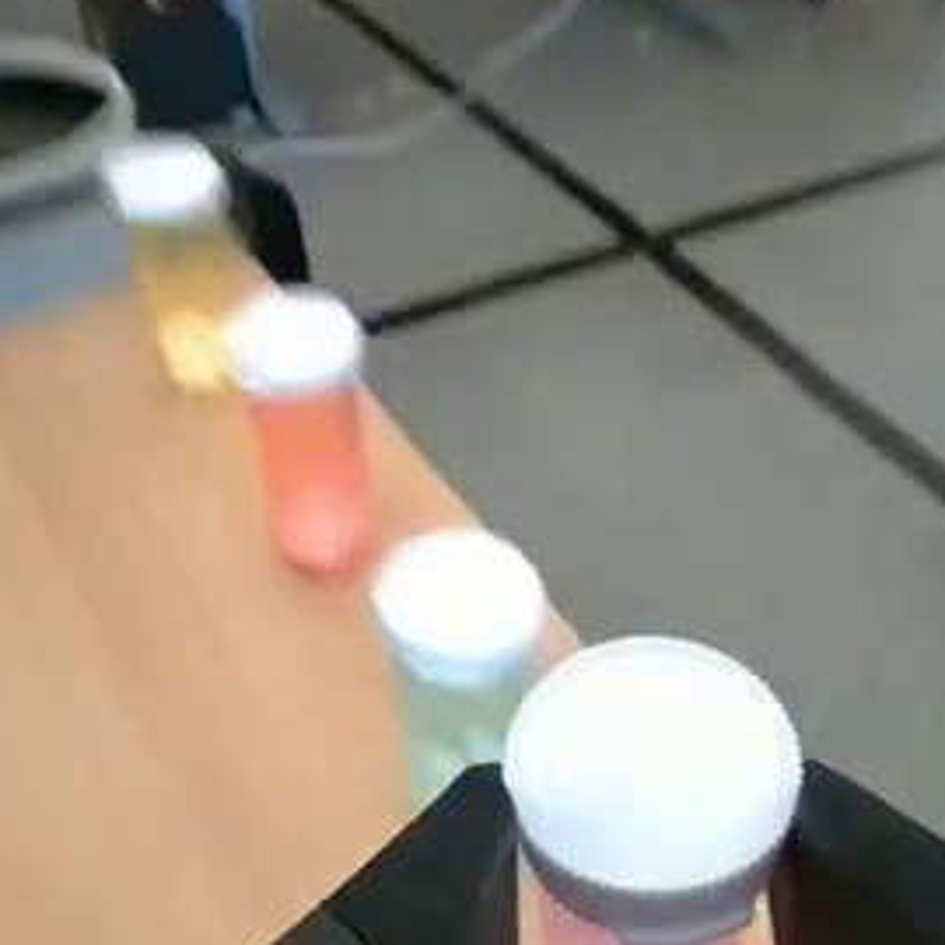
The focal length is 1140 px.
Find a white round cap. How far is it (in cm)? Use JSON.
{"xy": [649, 743], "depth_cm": 10.3}
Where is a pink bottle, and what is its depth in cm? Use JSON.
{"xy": [292, 330], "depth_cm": 23.0}
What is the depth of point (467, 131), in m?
2.597
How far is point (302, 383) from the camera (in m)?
0.227
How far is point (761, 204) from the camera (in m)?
2.389
